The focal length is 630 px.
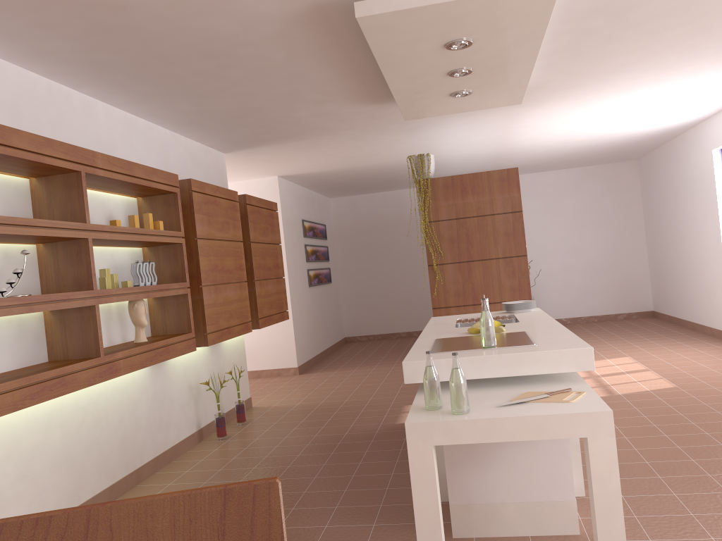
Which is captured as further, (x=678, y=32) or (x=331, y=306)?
(x=331, y=306)

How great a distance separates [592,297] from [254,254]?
650cm

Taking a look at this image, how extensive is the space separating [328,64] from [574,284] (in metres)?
7.39

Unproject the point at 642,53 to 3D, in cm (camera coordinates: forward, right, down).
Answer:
(426, 192, -148)

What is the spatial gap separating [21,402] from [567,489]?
2330 millimetres

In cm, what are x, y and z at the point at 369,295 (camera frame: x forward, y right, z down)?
(1066, 15, 43)

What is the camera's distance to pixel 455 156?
7.74 m

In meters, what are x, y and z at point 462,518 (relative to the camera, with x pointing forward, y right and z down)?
(2.77, 0.45, 1.10)

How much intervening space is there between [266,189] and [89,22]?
16.2 feet

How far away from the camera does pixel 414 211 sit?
10510 millimetres

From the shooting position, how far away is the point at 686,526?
2.65 metres

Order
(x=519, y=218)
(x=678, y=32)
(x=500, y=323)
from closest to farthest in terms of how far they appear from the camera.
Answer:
(x=500, y=323), (x=678, y=32), (x=519, y=218)

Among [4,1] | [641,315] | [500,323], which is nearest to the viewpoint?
[4,1]

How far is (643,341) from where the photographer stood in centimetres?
762

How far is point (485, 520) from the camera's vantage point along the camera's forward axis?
2749 millimetres

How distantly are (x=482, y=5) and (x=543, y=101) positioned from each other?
2.72 meters

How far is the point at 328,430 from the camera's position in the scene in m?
4.92

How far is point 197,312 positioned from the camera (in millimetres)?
4443

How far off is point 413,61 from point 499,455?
7.04ft

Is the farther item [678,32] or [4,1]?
[678,32]

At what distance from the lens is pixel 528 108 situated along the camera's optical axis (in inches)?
219

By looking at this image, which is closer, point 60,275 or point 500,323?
point 60,275

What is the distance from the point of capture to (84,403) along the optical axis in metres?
3.58
